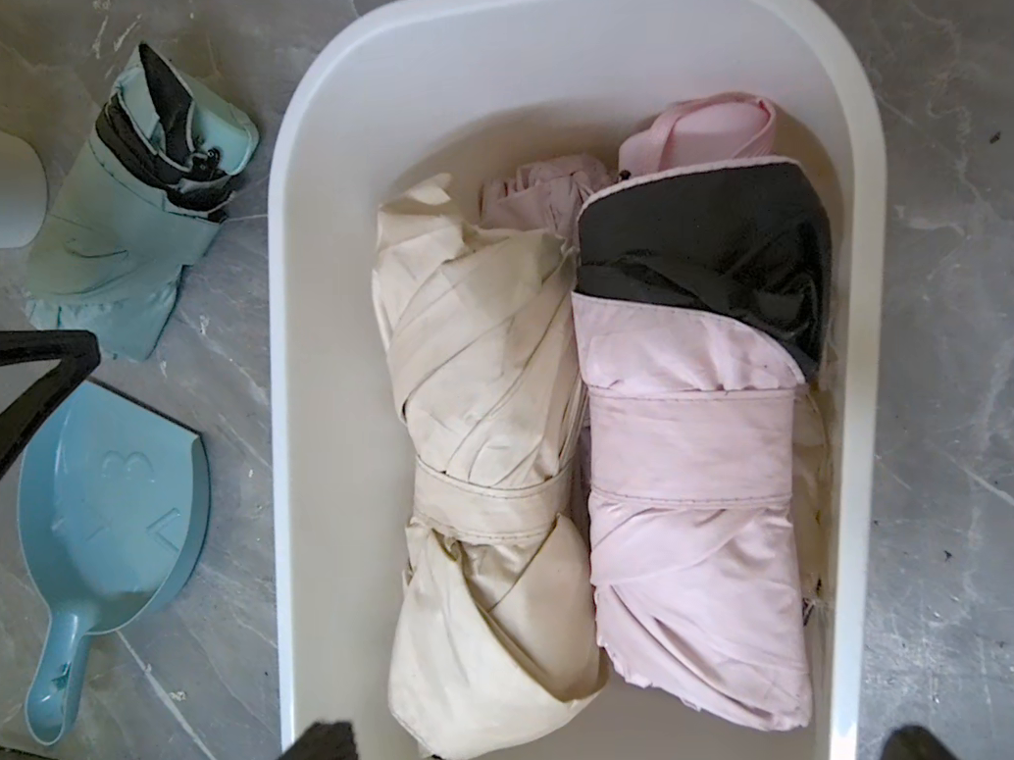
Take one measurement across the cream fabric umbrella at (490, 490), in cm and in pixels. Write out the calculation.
Physical size ≈ 15.9 cm
Edges: (481, 227), (500, 747)
Apparent size = √((500 - 481)² + (747 - 227)²) = 520 px
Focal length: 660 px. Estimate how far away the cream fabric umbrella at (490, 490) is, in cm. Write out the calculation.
Depth = focal length · physical size / apparent size = 660 · 15.9 / 520 = 20.2 cm
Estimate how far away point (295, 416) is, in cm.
19.8
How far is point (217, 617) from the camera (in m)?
0.409
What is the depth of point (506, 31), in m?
0.170
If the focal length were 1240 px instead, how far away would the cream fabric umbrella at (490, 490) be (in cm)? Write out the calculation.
Depth = focal length · physical size / apparent size = 1240 · 15.9 / 520 = 37.9 cm
